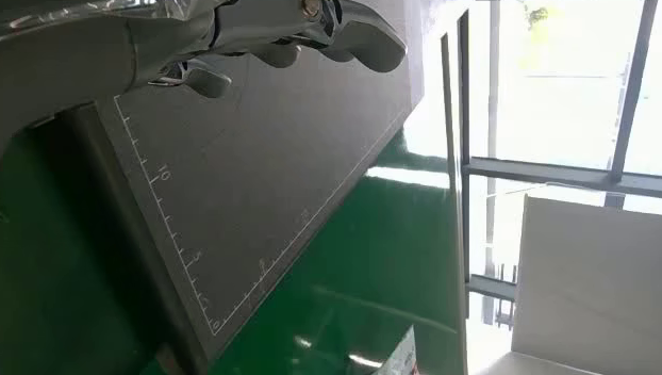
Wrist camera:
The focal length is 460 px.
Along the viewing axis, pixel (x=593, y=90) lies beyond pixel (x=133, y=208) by 232 centimetres.
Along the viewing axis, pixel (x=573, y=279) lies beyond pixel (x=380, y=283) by 193 centimetres.
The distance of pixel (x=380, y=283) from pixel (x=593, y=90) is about 244 centimetres.
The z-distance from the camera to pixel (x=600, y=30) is 233 centimetres.
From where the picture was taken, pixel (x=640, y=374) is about 248 centimetres away.
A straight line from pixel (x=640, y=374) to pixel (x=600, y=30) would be 173 centimetres long.
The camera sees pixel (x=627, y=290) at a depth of 235 centimetres.
